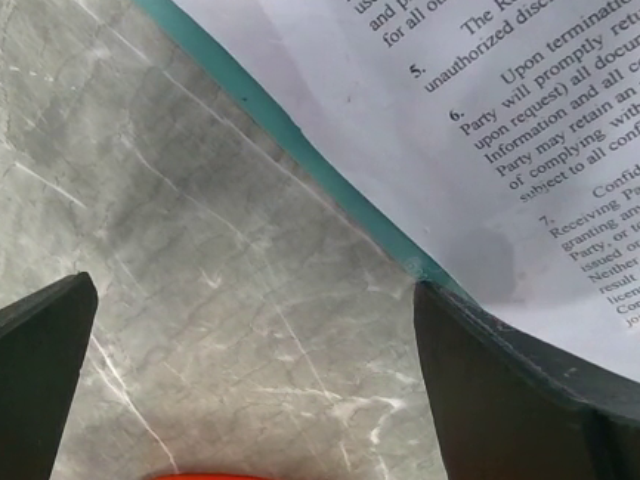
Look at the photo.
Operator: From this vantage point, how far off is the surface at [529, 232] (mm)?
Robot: 139 mm or so.
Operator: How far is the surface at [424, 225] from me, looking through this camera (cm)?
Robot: Estimated at 14.1 cm.
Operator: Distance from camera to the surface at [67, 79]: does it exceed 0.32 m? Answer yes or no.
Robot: No.
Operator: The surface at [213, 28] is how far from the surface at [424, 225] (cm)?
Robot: They're about 6.6 cm apart.
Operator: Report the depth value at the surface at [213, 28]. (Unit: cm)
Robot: I'd say 11.7 cm.
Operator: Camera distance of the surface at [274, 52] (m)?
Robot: The depth is 0.119 m.
